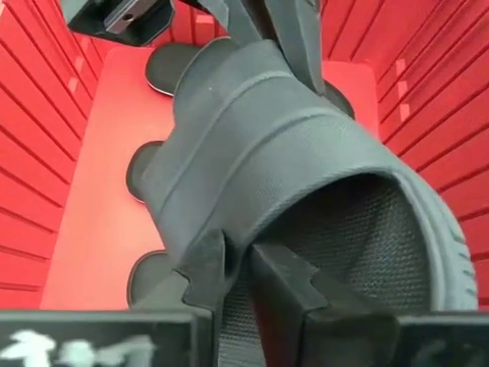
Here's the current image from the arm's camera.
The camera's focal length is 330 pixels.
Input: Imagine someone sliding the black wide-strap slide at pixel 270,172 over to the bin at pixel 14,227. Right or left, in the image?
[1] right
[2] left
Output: 2
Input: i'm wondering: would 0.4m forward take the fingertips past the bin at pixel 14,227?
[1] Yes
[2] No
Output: 1
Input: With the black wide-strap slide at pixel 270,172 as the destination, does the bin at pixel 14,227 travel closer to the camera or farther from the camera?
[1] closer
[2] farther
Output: 1
